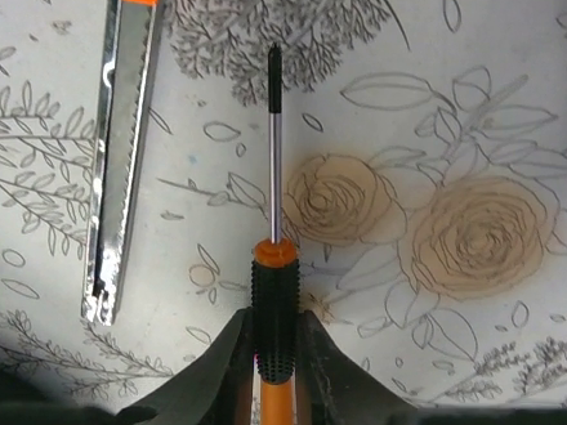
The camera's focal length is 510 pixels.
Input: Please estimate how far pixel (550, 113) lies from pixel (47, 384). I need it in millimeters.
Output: 174
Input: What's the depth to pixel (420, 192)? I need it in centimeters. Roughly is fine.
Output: 13
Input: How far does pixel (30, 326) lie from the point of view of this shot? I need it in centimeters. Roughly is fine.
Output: 16
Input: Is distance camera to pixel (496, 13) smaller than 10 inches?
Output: Yep
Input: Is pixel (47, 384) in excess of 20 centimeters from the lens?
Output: Nope
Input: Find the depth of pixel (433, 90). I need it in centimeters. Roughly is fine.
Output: 12
